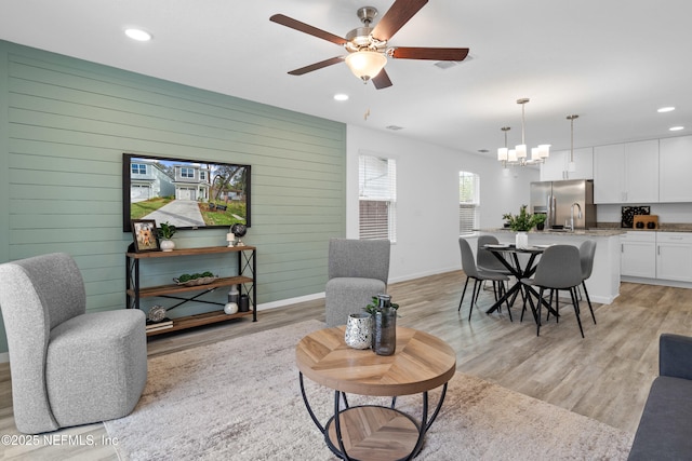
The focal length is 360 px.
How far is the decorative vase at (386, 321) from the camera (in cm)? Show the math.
Edge pixels: (385, 294), (384, 356)
Physical span ~ 30.8 cm
Apparent span = sqrt((385 - 384)**2 + (356 - 294)**2) = 62 px
Distance from the camera = focal length * physical span / apparent span = 360 * 30.8 / 62 = 178.8 cm
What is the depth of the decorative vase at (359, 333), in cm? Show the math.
Edge pixels: (359, 312), (359, 349)
Physical span ~ 19.1 cm
Apparent span = 349 - 312 = 37 px
Distance from the camera = focal length * physical span / apparent span = 360 * 19.1 / 37 = 185.8 cm
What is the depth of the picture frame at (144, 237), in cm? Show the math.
Edge pixels: (145, 219), (145, 251)
Physical span ~ 31.9 cm
Apparent span = 251 - 219 = 32 px
Distance from the camera = focal length * physical span / apparent span = 360 * 31.9 / 32 = 358.9 cm
